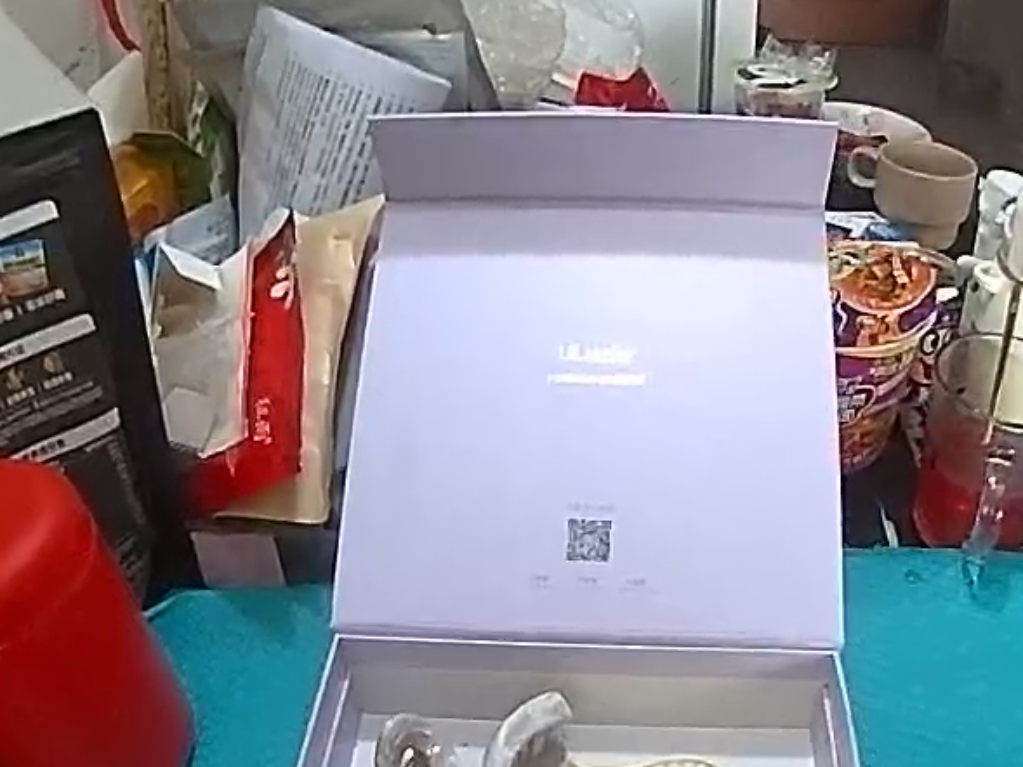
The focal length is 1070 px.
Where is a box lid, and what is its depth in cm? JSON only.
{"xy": [601, 380], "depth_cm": 48.9}
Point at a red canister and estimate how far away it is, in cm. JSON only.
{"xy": [2, 590], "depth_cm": 35.9}
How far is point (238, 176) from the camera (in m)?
0.654
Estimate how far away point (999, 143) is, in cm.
297.3
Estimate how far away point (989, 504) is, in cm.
50.3
